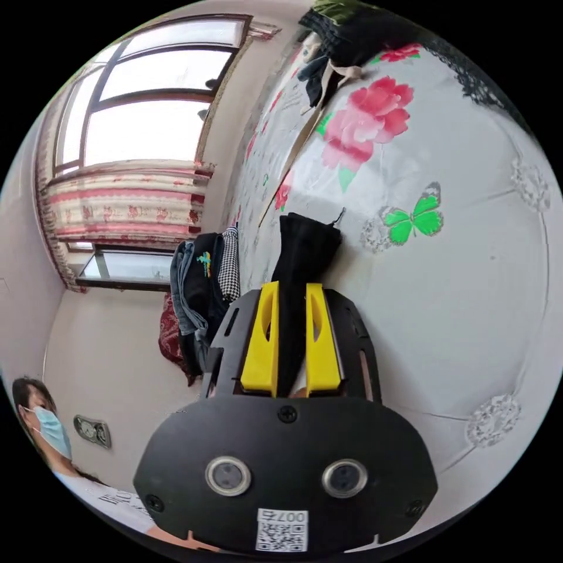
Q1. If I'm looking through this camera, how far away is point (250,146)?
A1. 92.4 cm.

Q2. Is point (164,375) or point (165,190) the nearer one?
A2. Point (165,190).

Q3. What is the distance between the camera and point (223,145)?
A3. 118.0 cm.

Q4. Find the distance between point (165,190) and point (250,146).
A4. 100.4 cm.

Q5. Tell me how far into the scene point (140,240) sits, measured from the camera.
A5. 149.6 cm.

